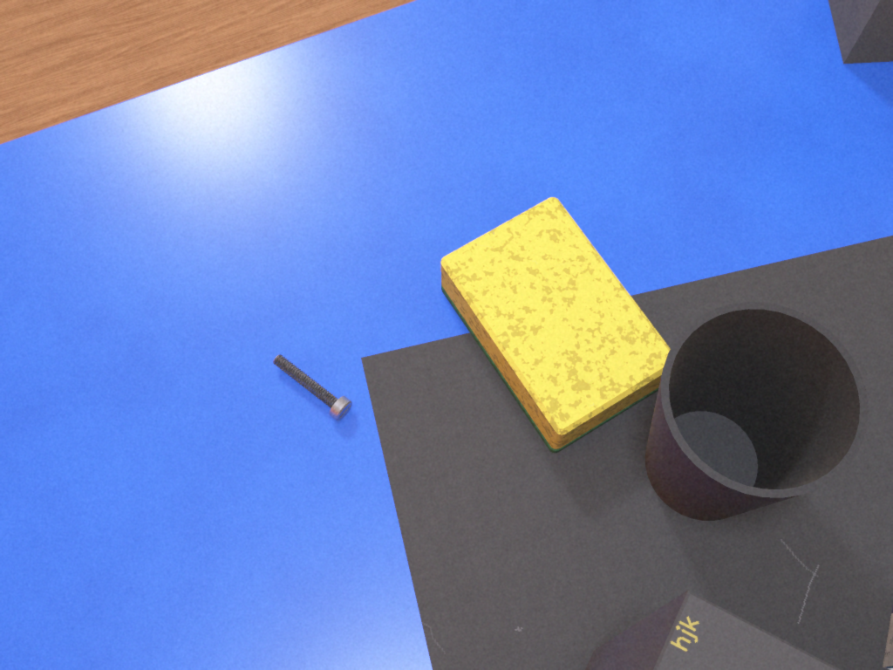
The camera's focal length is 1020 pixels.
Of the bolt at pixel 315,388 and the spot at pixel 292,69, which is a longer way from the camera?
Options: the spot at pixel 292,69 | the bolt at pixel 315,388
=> the spot at pixel 292,69
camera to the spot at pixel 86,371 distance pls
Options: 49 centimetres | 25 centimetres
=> 49 centimetres
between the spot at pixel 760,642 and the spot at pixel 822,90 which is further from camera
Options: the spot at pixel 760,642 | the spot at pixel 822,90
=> the spot at pixel 822,90
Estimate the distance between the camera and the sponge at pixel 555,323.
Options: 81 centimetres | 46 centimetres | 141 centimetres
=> 46 centimetres
